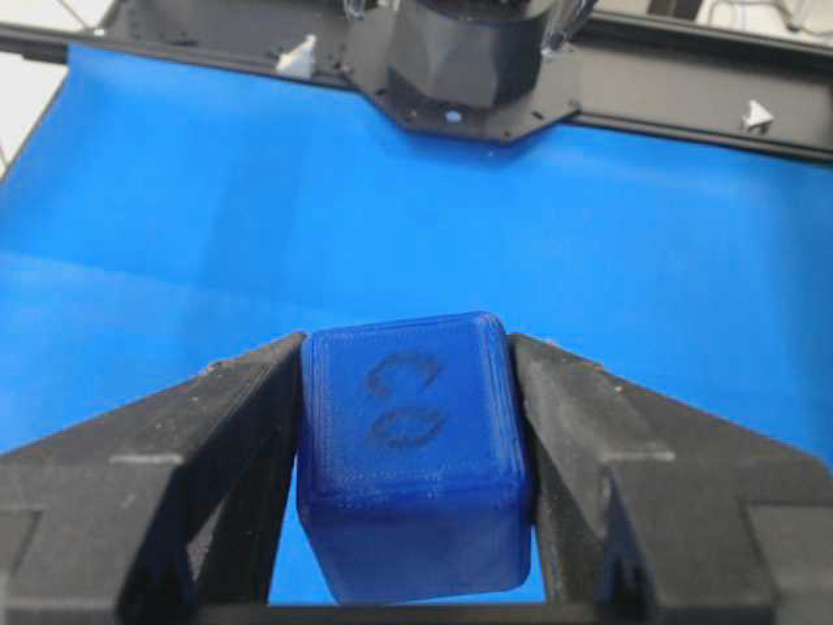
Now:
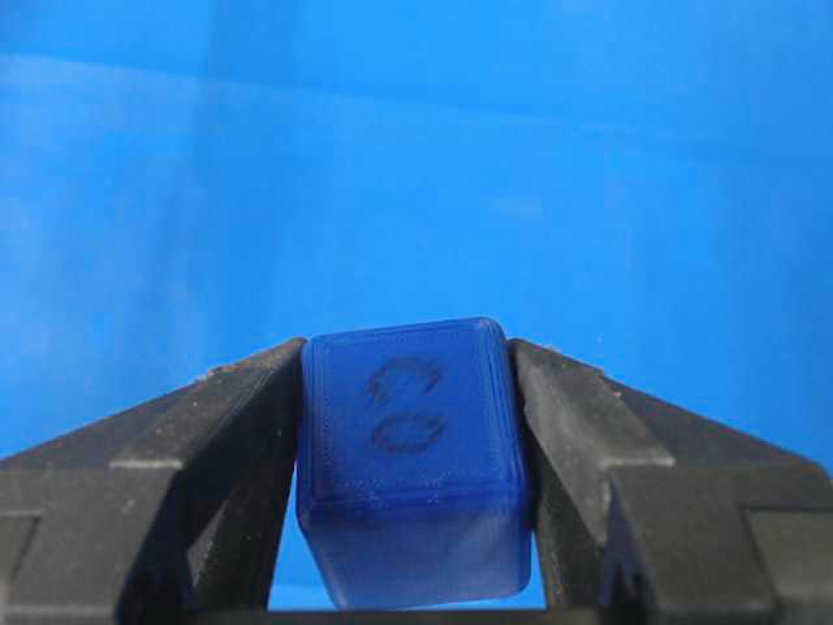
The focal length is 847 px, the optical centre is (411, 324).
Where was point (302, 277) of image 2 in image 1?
hidden
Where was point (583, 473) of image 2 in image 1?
on the gripper
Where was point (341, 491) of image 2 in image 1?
moved
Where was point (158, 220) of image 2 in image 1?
hidden
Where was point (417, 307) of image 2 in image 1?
hidden
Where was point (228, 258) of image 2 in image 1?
hidden
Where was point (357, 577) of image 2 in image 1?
moved
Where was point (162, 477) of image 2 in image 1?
on the gripper
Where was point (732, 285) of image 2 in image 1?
hidden
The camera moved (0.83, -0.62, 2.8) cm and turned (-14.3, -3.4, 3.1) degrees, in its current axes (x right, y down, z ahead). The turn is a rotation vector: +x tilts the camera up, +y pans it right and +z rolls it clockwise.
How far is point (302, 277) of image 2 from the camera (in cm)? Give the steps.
In image 1: hidden, so can't triangulate
Depth by eye ≈ 45.7 cm
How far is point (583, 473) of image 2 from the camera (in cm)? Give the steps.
In image 1: it moves with the camera, so can't triangulate
Depth by eye ≈ 9.6 cm
